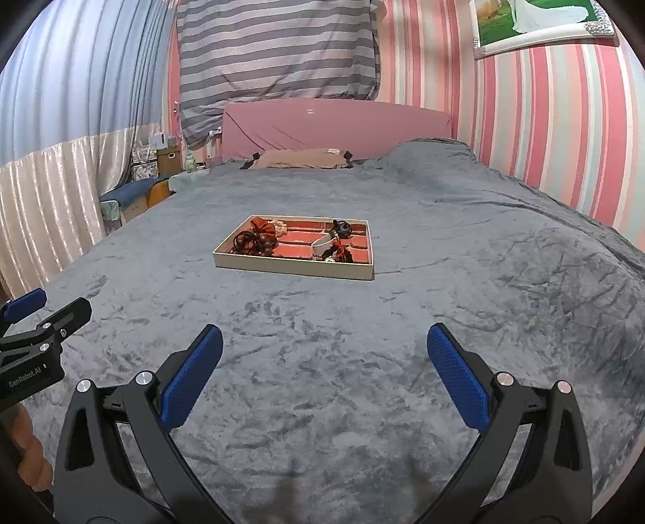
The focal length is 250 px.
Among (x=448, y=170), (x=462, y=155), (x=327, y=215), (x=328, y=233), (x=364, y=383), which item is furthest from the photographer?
(x=462, y=155)

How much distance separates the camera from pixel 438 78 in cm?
164.3

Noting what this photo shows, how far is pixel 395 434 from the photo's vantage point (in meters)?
0.21

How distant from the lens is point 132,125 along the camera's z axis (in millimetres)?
1466

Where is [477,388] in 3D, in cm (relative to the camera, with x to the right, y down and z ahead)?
(5.3, 4.5, 6.4)

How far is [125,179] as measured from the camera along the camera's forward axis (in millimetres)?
1613

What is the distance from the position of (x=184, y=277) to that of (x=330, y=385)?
1.197ft

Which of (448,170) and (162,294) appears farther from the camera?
(448,170)

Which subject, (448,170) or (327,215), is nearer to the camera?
(327,215)

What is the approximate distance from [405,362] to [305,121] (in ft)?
6.45

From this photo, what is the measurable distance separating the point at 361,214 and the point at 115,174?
2080 mm

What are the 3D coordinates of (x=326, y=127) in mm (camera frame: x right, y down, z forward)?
(30, -1041, 1820)

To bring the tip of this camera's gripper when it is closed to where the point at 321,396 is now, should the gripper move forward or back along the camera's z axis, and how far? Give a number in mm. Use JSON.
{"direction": "forward", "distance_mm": 126}

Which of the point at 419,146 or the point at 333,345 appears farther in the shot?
the point at 419,146

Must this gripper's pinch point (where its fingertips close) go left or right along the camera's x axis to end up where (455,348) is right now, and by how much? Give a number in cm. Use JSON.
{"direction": "right", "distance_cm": 5.5}

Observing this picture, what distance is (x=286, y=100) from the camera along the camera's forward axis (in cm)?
175.2

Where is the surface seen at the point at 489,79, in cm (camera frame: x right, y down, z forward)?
(117.4, -124.7, 111.0)

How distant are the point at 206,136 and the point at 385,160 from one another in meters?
1.56

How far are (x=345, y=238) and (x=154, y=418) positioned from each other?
60.0cm

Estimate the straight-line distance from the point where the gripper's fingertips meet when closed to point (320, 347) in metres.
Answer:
0.21

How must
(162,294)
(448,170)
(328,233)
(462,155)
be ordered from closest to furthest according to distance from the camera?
1. (162,294)
2. (328,233)
3. (448,170)
4. (462,155)

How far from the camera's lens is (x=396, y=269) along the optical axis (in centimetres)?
50.6

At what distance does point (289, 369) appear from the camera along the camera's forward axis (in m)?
0.29

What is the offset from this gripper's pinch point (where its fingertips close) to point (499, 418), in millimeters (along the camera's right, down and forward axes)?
(51, 12, -81)

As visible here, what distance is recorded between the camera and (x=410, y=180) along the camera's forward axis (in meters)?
1.23

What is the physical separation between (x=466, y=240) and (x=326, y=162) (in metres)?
1.34

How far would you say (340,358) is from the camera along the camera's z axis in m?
0.31
